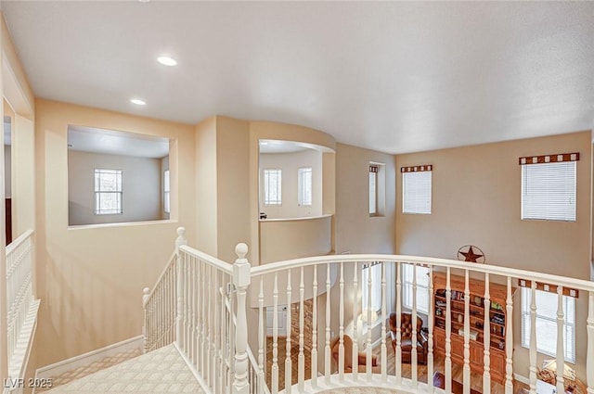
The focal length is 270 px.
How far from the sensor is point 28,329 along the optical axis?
246 centimetres

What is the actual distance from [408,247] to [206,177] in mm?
5701

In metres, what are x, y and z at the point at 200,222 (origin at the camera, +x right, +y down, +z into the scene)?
(-1.55, 0.41, 4.25)

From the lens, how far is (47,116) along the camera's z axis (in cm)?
317

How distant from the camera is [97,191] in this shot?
7.33 meters

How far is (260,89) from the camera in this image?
9.48 feet

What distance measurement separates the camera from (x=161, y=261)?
159 inches

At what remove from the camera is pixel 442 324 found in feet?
20.0

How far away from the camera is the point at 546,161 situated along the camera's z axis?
5.04 metres

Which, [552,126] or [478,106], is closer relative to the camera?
[478,106]

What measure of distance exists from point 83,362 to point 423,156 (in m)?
7.68

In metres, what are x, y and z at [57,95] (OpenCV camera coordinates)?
(-2.74, -1.16, 3.04)

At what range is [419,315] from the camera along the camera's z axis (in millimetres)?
6941

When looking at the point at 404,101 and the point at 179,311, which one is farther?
the point at 404,101

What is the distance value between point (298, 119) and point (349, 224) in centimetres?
300

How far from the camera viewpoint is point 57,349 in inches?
128

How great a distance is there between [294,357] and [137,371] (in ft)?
13.8

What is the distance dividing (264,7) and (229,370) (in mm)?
2254

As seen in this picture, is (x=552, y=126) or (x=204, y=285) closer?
(x=204, y=285)

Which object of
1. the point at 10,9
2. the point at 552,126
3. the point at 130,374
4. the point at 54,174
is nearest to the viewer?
the point at 10,9

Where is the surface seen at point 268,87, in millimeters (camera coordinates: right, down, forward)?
(-302, -1170, 2844)

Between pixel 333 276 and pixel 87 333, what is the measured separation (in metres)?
3.92

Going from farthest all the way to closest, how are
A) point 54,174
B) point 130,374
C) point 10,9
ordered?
point 54,174 > point 130,374 > point 10,9
